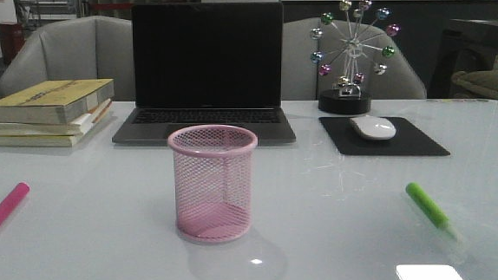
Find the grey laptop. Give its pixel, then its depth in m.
(193, 64), 0.866 m
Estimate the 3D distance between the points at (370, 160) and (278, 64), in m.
0.325
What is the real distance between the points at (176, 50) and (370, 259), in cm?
61.4
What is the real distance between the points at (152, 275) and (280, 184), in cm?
24.4
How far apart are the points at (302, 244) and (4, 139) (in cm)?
52.7
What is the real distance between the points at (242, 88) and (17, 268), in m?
0.597
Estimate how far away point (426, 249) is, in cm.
42.3
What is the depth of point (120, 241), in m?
0.440
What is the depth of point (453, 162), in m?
0.629
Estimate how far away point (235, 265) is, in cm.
40.2
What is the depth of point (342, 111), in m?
0.852
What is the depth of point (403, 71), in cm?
103.7
